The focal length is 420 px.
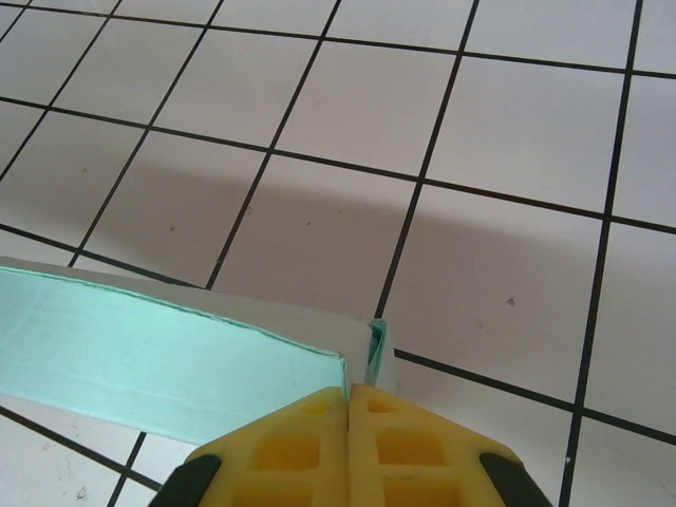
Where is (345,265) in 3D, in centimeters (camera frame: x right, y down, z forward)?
(0.5, 0.4, 23.4)

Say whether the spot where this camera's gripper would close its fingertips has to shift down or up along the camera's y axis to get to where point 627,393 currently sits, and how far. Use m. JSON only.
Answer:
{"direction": "down", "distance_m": 0.027}

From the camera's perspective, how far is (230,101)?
11.63 inches

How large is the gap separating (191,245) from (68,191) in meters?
0.113

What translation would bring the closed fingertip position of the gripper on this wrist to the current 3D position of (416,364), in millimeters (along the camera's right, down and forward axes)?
(37, 19, 114)

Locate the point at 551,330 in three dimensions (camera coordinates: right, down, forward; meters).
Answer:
(0.104, 0.035, 0.202)

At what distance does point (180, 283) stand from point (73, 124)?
0.174m

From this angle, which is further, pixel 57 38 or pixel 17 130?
pixel 57 38

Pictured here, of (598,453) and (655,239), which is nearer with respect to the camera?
(598,453)

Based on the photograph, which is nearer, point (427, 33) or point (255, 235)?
point (255, 235)

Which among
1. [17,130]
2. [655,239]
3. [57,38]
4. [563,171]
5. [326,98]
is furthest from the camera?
[57,38]

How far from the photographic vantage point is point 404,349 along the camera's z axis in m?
0.211

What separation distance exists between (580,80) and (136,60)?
0.322 meters

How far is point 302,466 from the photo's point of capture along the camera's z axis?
2.87 inches

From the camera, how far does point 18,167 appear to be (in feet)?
1.015

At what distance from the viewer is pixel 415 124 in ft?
0.853

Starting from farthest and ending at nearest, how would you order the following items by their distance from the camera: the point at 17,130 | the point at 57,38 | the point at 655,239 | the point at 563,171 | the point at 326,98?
the point at 57,38
the point at 17,130
the point at 326,98
the point at 563,171
the point at 655,239

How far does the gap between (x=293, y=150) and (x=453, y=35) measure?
0.136 meters

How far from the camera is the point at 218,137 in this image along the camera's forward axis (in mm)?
285

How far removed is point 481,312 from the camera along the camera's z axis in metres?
0.211

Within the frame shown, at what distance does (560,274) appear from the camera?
211 millimetres

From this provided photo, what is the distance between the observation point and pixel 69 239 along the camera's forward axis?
0.276m

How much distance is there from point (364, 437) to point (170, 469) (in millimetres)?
184

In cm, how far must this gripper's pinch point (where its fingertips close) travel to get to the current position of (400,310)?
13.0

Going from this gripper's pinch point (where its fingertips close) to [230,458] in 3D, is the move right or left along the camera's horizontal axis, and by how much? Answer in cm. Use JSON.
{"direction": "left", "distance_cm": 1.8}

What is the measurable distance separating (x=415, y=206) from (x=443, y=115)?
2.58 inches

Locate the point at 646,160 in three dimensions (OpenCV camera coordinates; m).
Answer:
(0.169, -0.053, 0.225)
